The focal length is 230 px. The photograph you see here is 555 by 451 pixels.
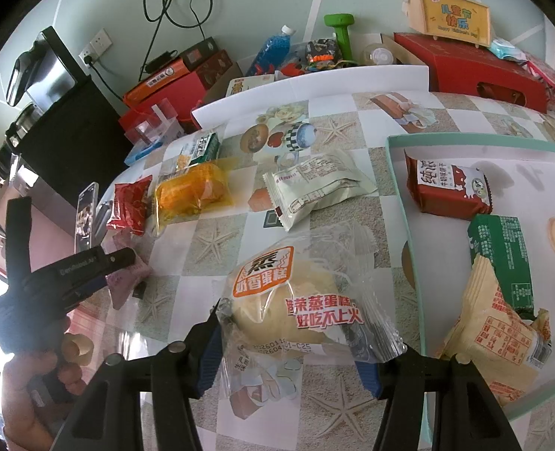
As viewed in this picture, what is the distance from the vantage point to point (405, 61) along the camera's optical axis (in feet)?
1.038

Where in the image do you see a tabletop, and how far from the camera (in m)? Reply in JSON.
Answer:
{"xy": [367, 136], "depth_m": 0.226}

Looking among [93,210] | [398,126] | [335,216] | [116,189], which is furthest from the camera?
[93,210]

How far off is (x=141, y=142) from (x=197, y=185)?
1.386ft

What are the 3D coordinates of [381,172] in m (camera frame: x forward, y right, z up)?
(0.198, 0.098, 0.052)

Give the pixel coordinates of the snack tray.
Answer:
(397, 173)

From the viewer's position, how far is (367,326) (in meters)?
0.072

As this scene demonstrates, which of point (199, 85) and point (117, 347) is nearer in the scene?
point (117, 347)

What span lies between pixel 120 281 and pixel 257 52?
637 mm

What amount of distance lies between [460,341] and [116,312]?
32.0 centimetres

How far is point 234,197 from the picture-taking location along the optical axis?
0.794ft

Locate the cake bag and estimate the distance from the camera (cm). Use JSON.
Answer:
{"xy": [304, 308], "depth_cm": 7.9}

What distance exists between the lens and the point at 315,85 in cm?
30.2

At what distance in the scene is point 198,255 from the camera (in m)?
0.214

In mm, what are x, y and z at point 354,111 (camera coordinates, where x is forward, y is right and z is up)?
(250, 94, 143)

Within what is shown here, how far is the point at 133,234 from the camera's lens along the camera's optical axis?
27.8 centimetres

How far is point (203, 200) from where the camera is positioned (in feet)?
0.738

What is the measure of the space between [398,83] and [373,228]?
0.266 metres

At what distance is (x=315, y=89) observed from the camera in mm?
308

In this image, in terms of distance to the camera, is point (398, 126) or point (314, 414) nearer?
point (314, 414)
